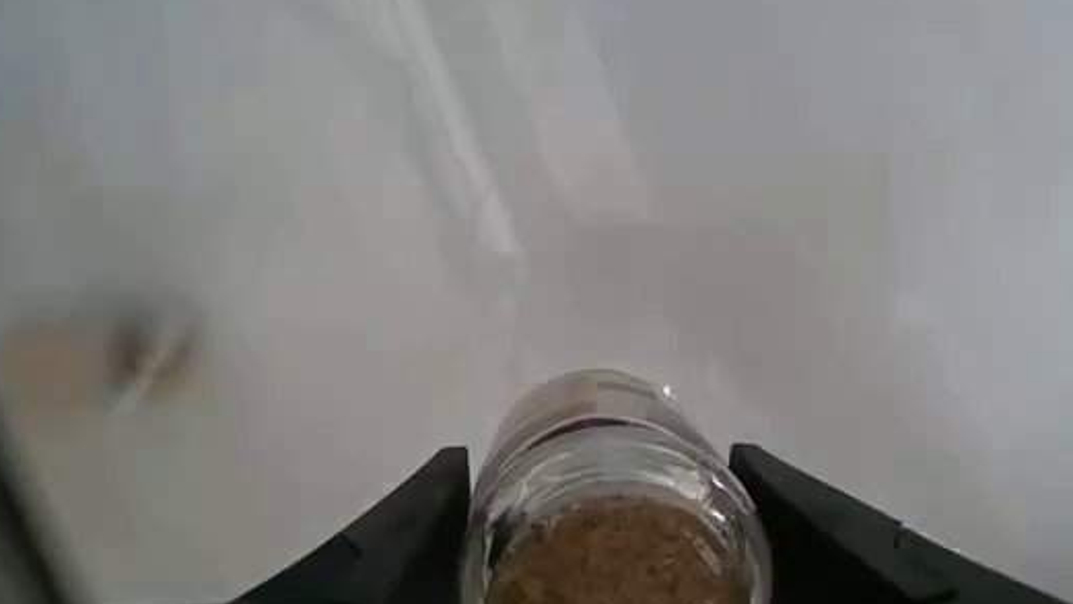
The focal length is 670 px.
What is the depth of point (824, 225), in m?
0.243
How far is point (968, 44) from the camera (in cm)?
22.7
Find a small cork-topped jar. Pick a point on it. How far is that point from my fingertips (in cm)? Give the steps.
Where the fingertips would meet: pixel (603, 475), depth ≈ 10.9 cm
Small cork-topped jar: pixel (616, 551), depth ≈ 7.5 cm
Forward = object depth - fingertip depth = 7.5 - 10.9 = -3.4 cm
Right of the fingertips ≈ -0.2 cm
Down from the fingertips ≈ 0.3 cm
Total distance = √(forward² + right² + down²) = √((-3.4)² + (-0.2)² + 0.3²) = 3.4 cm
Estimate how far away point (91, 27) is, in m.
0.267
